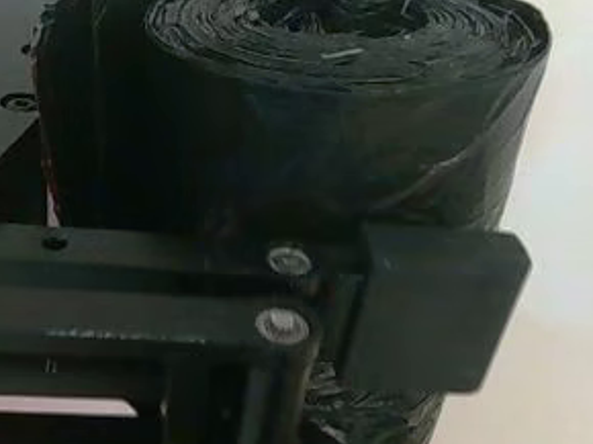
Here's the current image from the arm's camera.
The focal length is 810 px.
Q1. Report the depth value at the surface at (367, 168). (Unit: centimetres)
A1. 8

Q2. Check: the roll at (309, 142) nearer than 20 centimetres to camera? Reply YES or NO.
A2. YES

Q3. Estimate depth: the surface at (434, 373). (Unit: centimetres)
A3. 8

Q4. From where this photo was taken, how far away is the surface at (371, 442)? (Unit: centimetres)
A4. 10

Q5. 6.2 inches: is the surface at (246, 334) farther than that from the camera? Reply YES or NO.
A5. NO

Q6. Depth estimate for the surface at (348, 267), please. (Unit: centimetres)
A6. 8

